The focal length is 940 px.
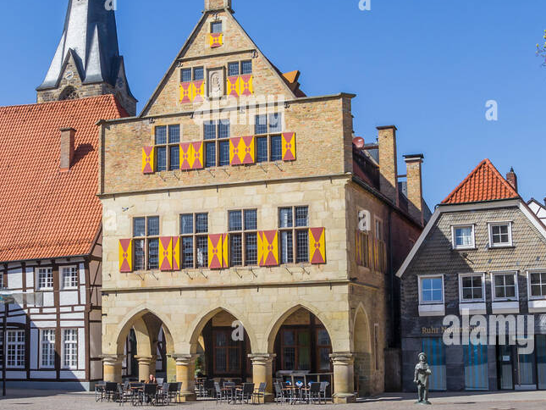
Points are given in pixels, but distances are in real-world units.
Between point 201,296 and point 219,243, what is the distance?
1.88 m

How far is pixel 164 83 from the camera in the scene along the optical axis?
3331 centimetres

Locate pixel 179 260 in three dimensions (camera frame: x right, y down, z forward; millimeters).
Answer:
(-3205, 1901, 32349)

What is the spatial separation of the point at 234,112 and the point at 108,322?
8625 millimetres

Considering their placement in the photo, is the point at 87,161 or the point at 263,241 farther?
the point at 87,161

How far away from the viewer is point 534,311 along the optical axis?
112ft

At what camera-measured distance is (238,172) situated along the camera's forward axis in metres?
31.9

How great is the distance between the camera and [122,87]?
67.2m

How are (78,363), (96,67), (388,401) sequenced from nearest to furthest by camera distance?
(388,401) → (78,363) → (96,67)

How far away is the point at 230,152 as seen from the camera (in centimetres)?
3198

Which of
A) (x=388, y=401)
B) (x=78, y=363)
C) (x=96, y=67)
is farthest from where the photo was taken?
(x=96, y=67)

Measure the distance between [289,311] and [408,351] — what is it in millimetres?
6651

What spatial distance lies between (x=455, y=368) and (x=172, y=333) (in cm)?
1046

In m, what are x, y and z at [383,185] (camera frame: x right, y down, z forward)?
(4.51, -0.79, 38.74)

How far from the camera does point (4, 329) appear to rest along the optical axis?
37668mm

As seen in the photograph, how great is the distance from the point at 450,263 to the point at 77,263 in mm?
14934

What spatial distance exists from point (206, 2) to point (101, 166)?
7.01m

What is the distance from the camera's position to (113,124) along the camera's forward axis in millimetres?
33917

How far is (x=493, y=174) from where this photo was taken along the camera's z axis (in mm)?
36200

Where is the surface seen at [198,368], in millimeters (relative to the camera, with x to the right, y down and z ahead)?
(-2661, 5789, 33753)

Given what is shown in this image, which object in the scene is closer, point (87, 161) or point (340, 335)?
point (340, 335)

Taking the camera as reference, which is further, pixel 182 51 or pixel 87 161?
pixel 87 161

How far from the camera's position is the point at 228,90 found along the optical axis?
3223cm
